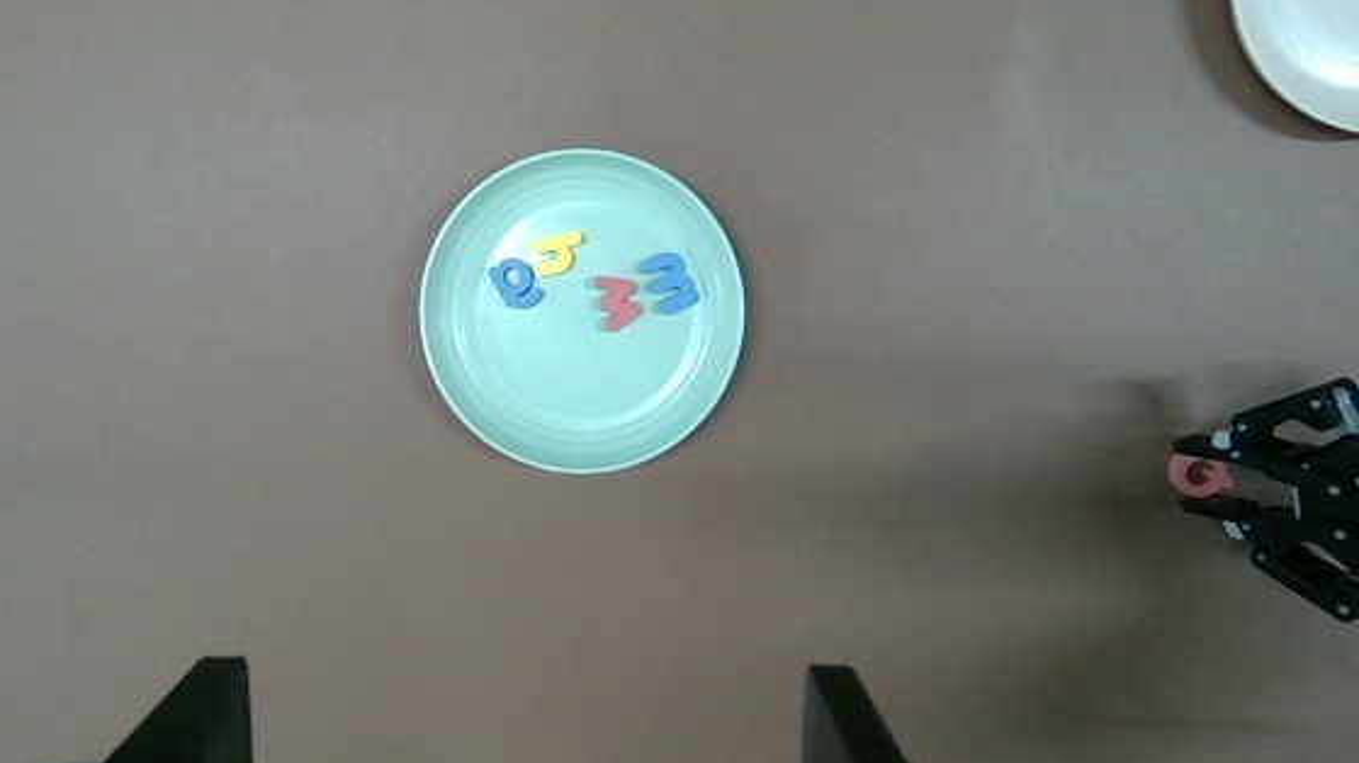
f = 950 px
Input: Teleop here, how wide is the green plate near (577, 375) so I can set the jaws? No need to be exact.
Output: approx. 198 mm
